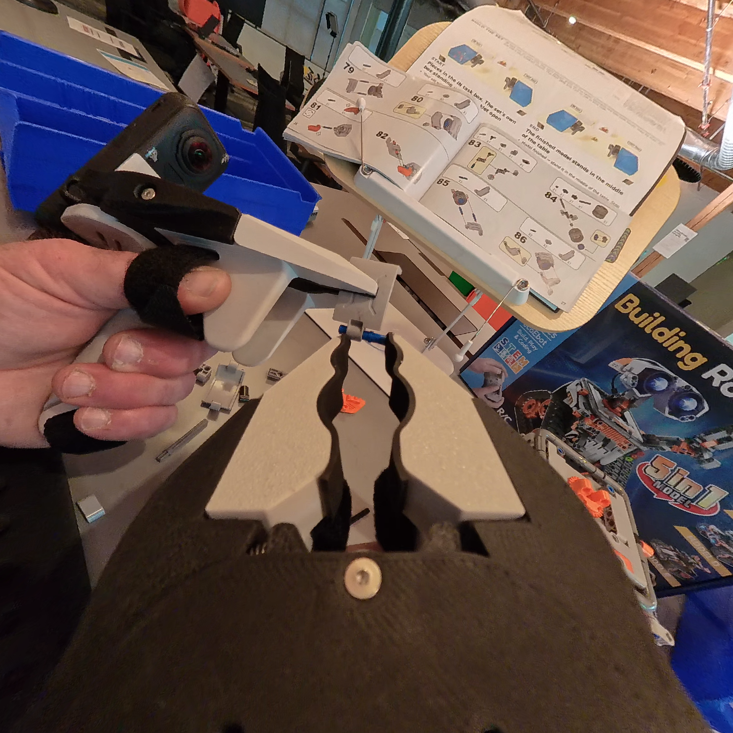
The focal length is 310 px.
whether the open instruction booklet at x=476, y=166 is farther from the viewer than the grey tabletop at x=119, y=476 yes
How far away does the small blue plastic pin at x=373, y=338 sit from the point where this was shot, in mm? 147 millimeters
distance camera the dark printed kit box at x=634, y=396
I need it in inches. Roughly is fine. 13 inches
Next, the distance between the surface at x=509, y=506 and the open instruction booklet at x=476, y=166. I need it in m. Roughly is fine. 0.35 meters
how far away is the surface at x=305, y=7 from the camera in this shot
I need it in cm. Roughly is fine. 489 centimeters
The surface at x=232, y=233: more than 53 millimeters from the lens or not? yes
